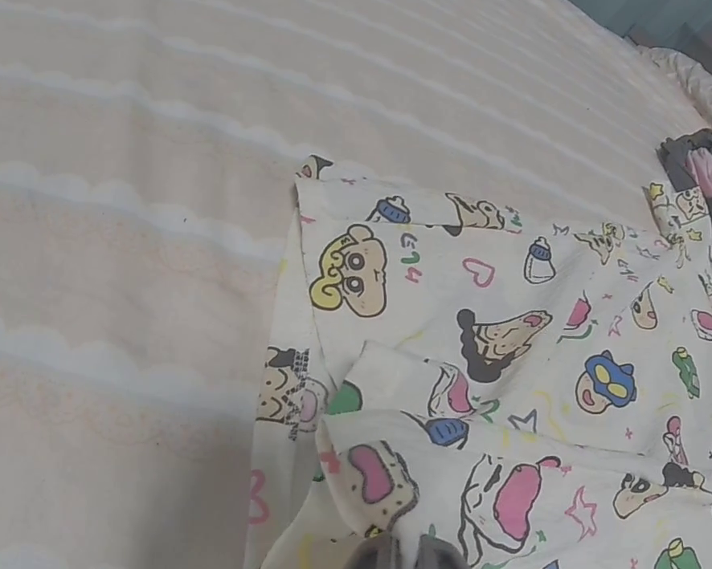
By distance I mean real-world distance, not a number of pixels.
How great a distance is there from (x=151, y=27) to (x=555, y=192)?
1.143ft

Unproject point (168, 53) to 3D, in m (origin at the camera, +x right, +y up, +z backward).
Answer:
(-0.131, 0.160, -0.262)

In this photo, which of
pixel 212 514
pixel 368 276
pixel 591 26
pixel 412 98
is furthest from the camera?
pixel 591 26

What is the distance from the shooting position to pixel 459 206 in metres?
0.252

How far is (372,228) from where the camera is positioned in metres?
0.221

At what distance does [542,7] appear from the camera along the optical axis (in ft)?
2.530

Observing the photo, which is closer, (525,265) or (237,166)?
(237,166)

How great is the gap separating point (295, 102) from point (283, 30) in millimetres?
104

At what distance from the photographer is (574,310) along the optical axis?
241 millimetres

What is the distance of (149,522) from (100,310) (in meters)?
0.085

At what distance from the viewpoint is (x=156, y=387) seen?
151 millimetres

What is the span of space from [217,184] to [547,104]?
40.2 centimetres

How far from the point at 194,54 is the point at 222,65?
0.022m

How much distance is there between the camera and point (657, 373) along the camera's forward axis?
0.830ft

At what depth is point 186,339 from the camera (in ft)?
0.543

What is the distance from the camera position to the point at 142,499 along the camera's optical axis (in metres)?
0.127

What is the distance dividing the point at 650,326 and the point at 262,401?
29.1cm

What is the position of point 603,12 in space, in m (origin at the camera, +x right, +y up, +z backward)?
(0.891, 1.059, -1.264)

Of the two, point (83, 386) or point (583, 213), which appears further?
point (583, 213)

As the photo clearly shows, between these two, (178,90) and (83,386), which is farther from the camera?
(178,90)

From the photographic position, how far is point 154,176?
204 mm

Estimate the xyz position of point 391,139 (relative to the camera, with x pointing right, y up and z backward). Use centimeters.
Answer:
(2.4, 10.3, -28.8)

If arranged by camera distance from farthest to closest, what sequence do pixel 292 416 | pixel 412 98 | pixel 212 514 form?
pixel 412 98 → pixel 292 416 → pixel 212 514
